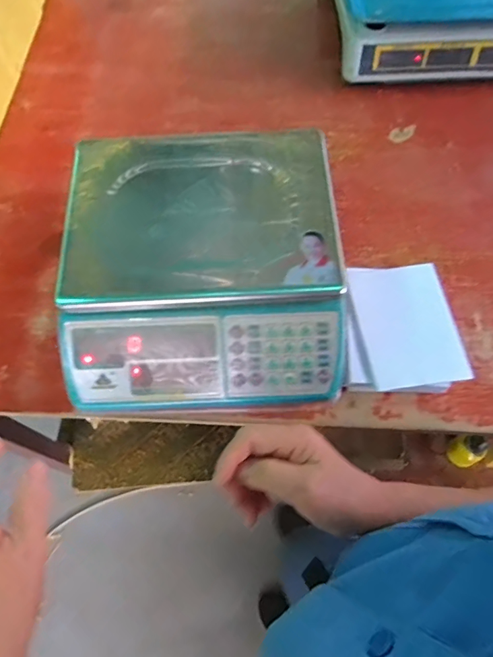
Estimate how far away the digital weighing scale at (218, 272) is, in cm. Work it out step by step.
Edge pixels: (56, 277), (345, 277)
Real size: about 33.1 cm
Size in pixels = 345 - 56 = 289 px
Focal length: about 460 px
Depth = focal length * real size / size in pixels = 460 * 33.1 / 289 = 52.7 cm
